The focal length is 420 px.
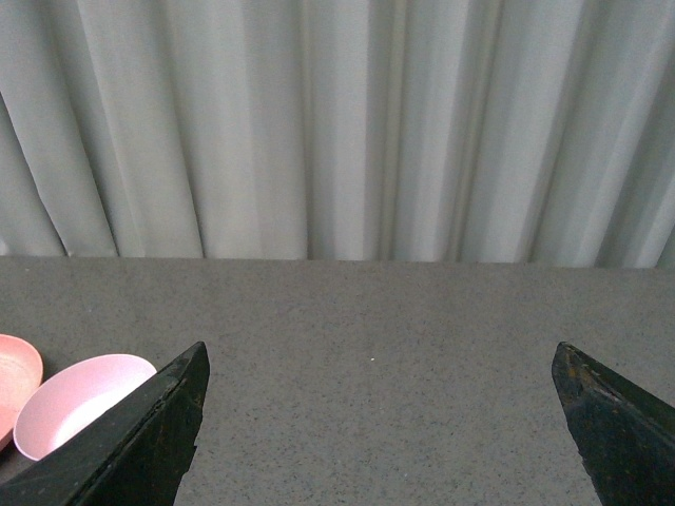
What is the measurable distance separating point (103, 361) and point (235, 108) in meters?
0.36

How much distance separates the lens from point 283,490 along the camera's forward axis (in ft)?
1.20

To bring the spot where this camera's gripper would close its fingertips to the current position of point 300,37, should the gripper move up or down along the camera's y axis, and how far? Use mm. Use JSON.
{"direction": "up", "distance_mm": 315}

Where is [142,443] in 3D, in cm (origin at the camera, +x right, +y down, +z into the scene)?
(-3.3, 3.2, 7.1)

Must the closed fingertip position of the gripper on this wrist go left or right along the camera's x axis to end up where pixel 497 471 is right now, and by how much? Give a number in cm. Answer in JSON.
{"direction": "right", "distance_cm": 13.7}

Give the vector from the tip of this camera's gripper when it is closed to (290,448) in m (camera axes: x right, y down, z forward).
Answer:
(-0.053, 0.159, 0.299)

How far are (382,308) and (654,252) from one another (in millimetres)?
471

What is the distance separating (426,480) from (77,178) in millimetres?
622

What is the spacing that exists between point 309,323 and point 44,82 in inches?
18.74

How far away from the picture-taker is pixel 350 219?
0.68m

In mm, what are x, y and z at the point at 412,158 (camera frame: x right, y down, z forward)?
(115, -154, 648)

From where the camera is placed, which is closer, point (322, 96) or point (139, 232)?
point (322, 96)

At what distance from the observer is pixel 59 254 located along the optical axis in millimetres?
710

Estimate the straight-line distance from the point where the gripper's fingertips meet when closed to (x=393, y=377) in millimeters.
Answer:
396

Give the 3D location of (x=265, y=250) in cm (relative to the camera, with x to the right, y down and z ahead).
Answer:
(-12.2, -1.3, 70.4)

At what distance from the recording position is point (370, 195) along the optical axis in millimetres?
656

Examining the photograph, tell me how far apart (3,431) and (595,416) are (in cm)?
52.9

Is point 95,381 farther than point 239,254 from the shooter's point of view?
No

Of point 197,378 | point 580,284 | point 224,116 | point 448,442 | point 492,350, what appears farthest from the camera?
point 580,284

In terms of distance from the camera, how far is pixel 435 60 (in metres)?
0.56

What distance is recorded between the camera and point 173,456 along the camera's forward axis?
82 mm

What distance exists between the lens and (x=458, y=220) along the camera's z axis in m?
0.71

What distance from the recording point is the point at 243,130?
596 mm

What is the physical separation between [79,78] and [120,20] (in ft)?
0.39

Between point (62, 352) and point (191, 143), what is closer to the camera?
point (62, 352)

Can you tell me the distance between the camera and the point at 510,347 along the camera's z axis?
520 millimetres

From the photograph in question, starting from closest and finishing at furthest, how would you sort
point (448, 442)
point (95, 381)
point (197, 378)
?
point (197, 378), point (448, 442), point (95, 381)
